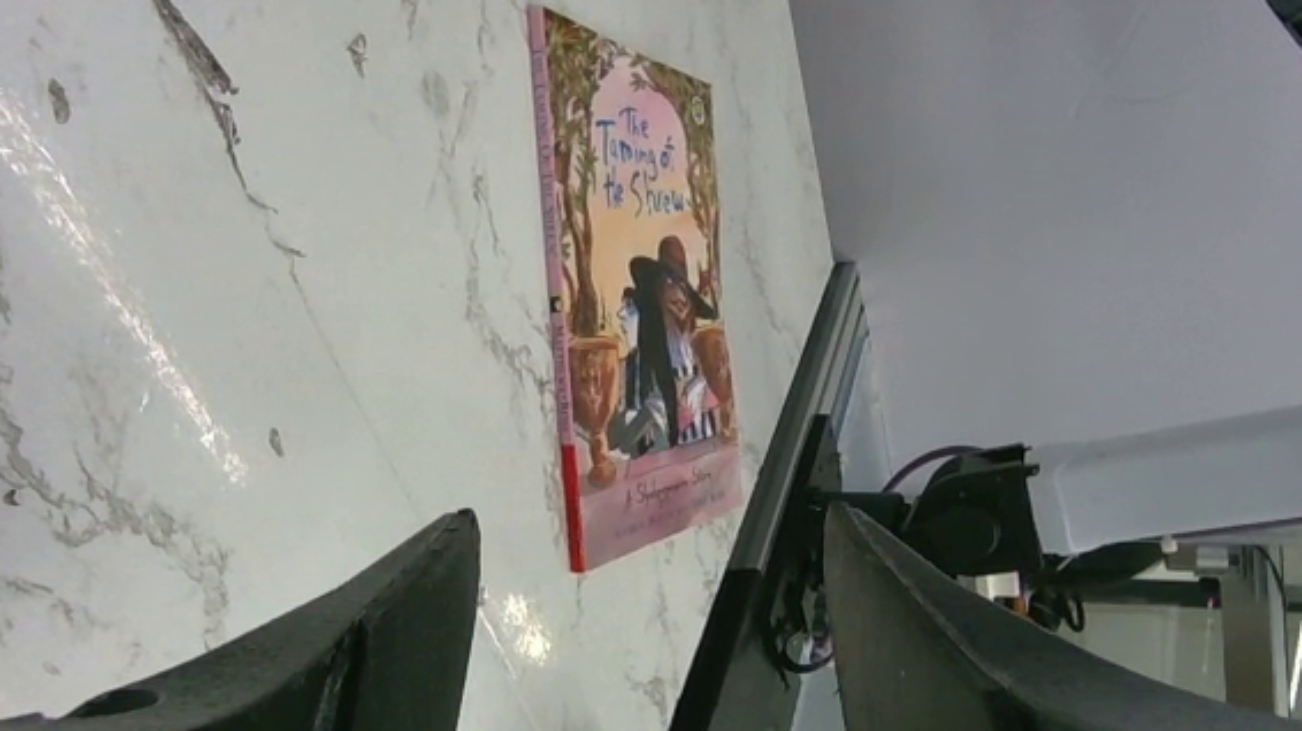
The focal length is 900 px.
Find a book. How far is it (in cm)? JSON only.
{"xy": [629, 162], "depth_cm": 35.5}
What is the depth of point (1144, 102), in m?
0.651
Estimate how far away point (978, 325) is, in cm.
79.7
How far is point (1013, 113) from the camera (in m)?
0.682
